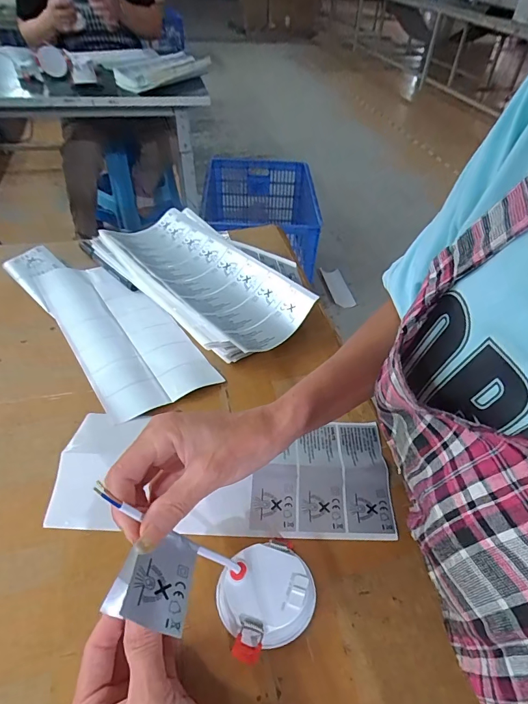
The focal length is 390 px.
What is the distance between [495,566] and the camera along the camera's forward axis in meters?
0.161

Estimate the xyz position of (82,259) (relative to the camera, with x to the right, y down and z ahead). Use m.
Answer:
(-0.271, -0.130, 0.630)

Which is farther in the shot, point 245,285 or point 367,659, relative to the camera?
point 245,285

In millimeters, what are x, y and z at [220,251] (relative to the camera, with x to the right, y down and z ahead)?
(-59, -133, 580)

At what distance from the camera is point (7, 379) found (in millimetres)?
440

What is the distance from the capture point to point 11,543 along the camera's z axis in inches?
11.88

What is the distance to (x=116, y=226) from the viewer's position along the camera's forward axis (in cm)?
251.3

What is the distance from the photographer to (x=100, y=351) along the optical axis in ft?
1.523

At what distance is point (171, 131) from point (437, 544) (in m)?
1.997

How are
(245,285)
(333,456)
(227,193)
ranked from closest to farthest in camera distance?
(333,456) → (245,285) → (227,193)

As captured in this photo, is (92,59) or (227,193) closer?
(92,59)

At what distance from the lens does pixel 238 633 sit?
242 millimetres

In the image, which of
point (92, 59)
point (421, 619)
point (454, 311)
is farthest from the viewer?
point (92, 59)

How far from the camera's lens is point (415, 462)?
239mm

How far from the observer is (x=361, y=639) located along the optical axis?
251 mm

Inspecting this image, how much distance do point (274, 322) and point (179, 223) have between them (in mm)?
261

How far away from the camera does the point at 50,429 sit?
1.282 ft

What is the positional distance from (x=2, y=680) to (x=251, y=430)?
233 millimetres

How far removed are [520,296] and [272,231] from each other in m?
0.582

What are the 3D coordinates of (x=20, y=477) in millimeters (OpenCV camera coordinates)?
(-221, 117, 349)

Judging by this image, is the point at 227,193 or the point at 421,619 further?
the point at 227,193

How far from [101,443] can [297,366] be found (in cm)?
23.3

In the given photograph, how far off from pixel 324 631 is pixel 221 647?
0.075m
